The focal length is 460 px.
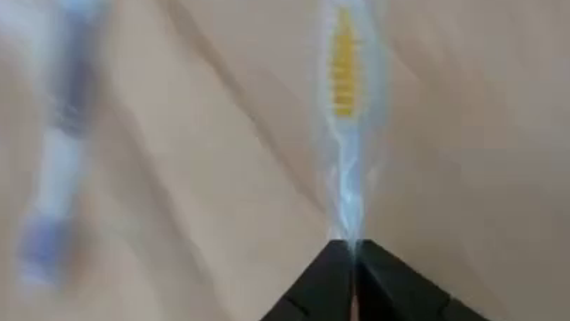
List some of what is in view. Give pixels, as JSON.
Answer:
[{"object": "wrapped yellow-handled toothbrush", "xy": [343, 120]}]

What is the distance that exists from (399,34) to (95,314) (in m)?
0.16

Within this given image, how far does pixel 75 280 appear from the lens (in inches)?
7.59

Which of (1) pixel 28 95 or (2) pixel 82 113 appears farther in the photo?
(1) pixel 28 95

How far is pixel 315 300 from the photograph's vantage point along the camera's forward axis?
72 mm

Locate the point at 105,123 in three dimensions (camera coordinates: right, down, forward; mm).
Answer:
(-74, -15, 193)

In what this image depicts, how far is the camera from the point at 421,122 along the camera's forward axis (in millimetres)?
122

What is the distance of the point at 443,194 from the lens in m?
0.12

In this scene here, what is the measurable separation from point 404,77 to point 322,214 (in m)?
0.05

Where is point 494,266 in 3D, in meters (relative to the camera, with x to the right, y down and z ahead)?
(0.051, 0.026, 0.108)

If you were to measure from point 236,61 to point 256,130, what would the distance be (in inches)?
1.04

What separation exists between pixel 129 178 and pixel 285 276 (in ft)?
0.26

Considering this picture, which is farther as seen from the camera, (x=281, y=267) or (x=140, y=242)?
(x=140, y=242)

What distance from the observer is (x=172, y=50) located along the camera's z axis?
0.579ft

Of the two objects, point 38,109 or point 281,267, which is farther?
point 38,109

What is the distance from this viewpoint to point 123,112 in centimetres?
18.8

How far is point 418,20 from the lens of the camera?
0.13m

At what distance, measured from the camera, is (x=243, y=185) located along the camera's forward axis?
152 mm
